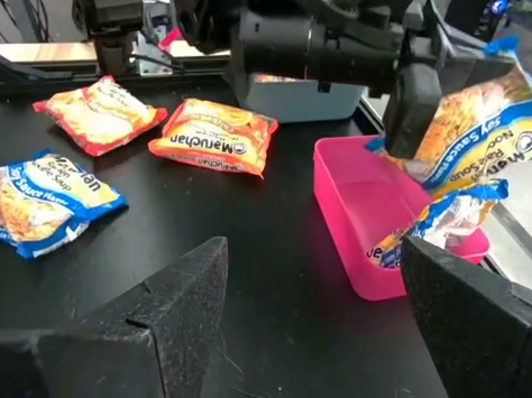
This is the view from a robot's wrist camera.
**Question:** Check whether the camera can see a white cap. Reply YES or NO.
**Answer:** NO

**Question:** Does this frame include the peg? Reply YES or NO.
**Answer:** NO

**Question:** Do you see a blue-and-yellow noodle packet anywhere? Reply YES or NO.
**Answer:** YES

